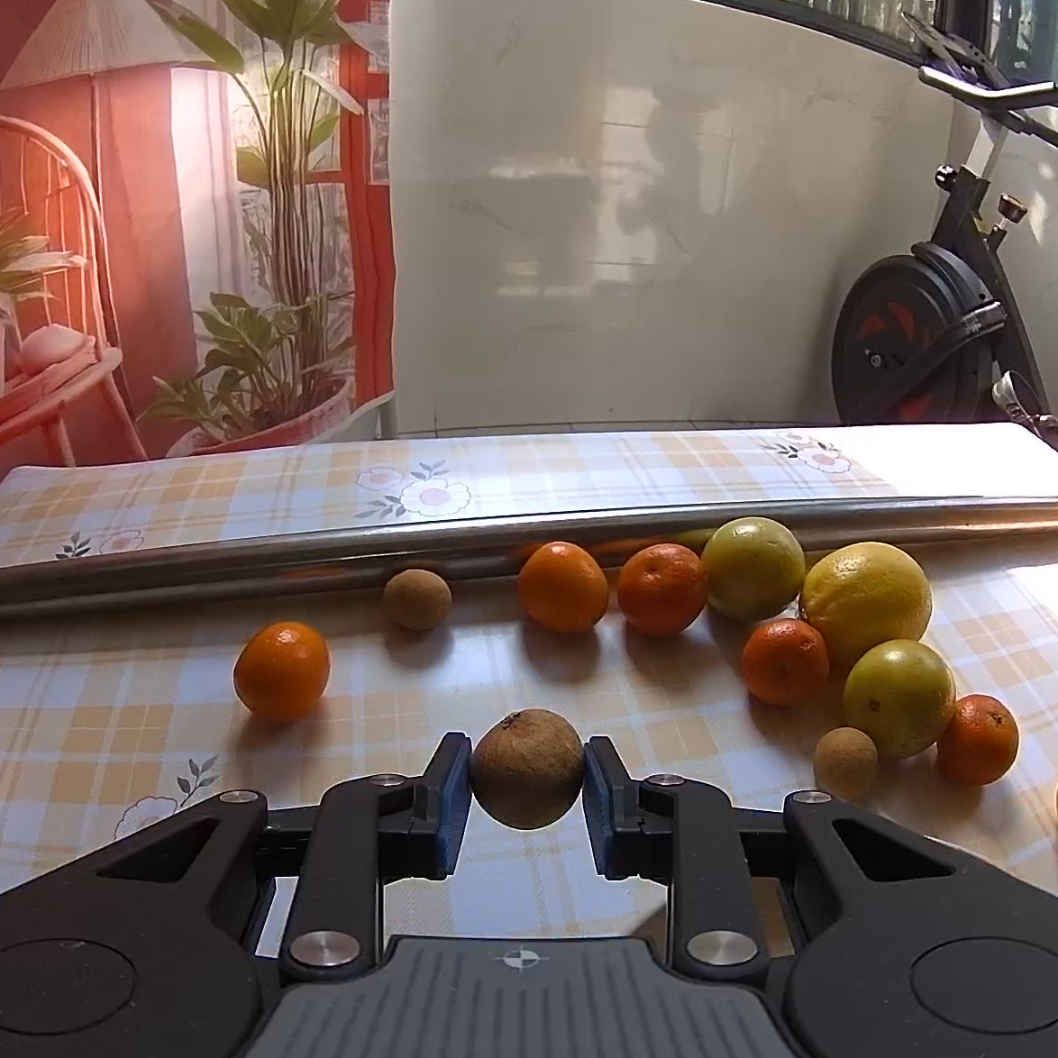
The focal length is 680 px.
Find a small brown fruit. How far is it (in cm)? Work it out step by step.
Pixel: (527, 768)
Edges: (486, 813), (572, 727)
Apparent size = sqrt((572 - 486)**2 + (813 - 727)**2) = 122 px
Physical size ~ 2.6 cm
Distance from the camera = focal length * physical size / apparent size = 680 * 2.6 / 122 = 14.5 cm
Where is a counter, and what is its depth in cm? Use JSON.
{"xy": [41, 748], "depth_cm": 22.2}
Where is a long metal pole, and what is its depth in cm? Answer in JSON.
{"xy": [446, 545], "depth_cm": 29.9}
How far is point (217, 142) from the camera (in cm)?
65.2
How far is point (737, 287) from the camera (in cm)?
133.5
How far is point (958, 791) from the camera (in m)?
0.229
